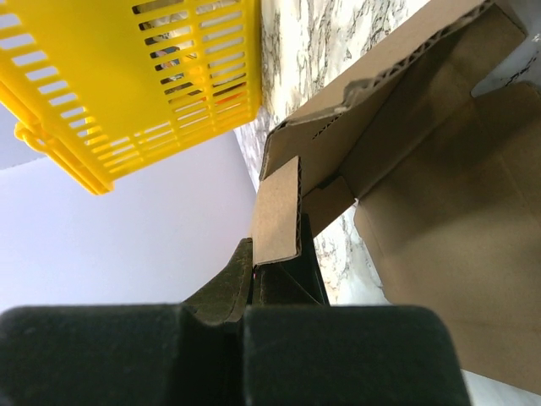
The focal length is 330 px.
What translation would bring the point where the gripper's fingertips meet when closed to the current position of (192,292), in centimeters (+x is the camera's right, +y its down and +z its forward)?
(-17.8, 18.0, 60.6)

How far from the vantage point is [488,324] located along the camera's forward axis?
0.459 feet

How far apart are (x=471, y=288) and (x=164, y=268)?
71.7 centimetres

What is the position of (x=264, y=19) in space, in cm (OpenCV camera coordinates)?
(-0.8, -17.7, 31.5)

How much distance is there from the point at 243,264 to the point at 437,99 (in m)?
0.097

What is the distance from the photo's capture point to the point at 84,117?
0.323m

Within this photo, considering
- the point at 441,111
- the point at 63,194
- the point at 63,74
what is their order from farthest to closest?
the point at 63,194
the point at 63,74
the point at 441,111

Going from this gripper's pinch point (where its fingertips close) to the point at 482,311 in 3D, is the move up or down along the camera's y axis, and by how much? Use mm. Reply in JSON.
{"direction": "down", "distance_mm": 27}

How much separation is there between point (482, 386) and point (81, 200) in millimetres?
865

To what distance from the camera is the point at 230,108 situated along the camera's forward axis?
0.410 m

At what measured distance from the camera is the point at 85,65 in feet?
0.923

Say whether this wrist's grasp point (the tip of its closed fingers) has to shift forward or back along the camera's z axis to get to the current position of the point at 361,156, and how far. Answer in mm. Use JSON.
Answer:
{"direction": "forward", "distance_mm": 44}

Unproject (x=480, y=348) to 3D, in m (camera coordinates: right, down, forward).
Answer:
(0.095, 0.066, 0.150)

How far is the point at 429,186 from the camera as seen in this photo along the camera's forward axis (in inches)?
5.90

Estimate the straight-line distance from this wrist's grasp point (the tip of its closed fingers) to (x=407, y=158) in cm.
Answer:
8.3

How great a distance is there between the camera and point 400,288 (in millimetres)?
211

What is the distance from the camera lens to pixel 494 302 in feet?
0.436

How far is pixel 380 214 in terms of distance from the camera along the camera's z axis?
0.204 m

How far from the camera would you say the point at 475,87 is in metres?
0.111

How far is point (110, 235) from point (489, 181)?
81.4cm

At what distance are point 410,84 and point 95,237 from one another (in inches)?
31.80

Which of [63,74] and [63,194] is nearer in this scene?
[63,74]

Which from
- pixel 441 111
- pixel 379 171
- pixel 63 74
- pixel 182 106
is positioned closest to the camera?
pixel 441 111

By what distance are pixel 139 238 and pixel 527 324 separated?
0.782m

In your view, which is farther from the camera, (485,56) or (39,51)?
(39,51)

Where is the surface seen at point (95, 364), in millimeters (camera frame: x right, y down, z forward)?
(-17, 15, 31)

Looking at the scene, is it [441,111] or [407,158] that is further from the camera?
[407,158]
